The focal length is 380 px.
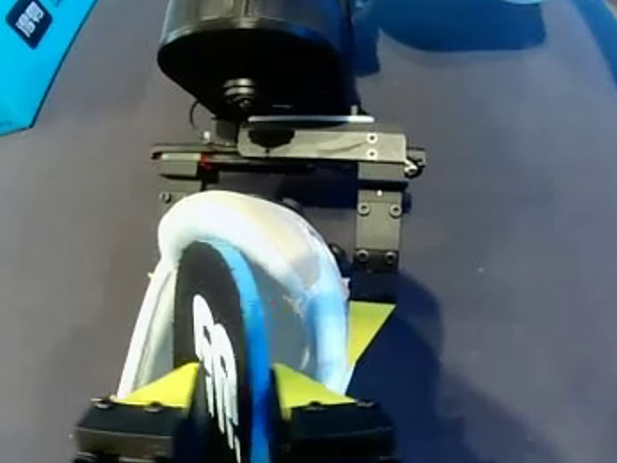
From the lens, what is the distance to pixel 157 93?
0.940 ft

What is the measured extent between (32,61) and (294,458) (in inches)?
16.79

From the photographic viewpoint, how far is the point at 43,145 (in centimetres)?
29.1

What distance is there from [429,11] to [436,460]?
332 millimetres

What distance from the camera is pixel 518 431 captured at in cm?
17.0

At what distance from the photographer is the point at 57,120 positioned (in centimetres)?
29.9

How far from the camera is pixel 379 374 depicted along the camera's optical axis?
0.194m

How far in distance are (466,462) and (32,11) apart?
54.0 centimetres

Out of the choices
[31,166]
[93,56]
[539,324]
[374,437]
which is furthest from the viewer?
[93,56]

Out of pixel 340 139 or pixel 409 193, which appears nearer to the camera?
pixel 340 139

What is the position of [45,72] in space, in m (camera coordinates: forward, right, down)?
(0.311, -0.281, -0.178)

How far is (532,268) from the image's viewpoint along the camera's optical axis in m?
0.201

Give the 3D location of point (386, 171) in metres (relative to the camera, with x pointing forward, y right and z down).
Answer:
(0.155, 0.033, -0.025)

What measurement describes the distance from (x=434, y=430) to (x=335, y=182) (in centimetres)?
16.0

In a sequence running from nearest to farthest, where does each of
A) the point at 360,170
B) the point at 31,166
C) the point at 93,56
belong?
the point at 360,170 < the point at 31,166 < the point at 93,56

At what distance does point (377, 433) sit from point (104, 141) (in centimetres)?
30.1

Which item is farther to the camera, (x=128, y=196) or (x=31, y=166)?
(x=31, y=166)

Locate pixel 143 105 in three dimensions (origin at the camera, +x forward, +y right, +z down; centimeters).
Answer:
(28.5, -13.8, -10.8)

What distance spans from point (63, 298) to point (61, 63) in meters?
0.288

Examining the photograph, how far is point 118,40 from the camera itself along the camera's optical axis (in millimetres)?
328

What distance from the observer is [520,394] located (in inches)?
7.00

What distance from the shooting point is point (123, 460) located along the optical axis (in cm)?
6.6

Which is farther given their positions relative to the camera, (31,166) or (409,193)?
(31,166)
